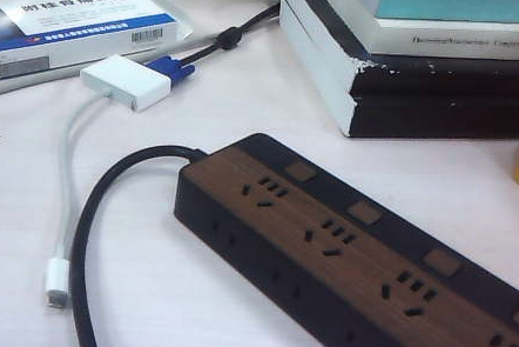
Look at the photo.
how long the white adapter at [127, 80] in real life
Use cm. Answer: 6.3 cm or so.
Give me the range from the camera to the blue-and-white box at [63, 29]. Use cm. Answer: Roughly 45.1 cm.
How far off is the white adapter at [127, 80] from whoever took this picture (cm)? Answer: It's about 40.5 cm away.
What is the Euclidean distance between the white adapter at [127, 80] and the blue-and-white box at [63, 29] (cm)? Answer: Just about 8.9 cm.
